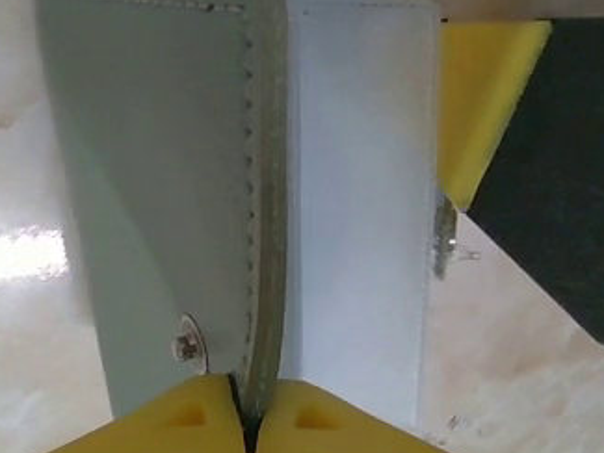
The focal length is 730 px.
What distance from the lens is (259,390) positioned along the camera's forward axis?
8.6 cm

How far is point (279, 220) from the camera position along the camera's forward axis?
7.8 cm

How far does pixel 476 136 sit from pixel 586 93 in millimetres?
19

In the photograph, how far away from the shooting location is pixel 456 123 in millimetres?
137

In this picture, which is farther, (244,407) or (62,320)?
(62,320)

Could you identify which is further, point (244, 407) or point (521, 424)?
point (521, 424)

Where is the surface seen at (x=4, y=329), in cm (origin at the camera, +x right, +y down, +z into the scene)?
(-7.2, 2.5, 17.4)

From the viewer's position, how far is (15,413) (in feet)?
0.61

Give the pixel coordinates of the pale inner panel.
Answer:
[361, 205]

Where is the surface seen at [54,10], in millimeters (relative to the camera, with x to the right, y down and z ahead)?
(-47, -41, 132)

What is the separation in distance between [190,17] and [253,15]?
0.02 m

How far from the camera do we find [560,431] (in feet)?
0.97

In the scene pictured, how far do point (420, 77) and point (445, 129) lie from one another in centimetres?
1.3

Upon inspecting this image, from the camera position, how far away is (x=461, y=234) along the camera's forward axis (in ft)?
0.73

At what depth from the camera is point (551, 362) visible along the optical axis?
0.27 metres

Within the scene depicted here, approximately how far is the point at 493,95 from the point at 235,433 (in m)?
0.08

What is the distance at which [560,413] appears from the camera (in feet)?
0.95

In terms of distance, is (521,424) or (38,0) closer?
(38,0)
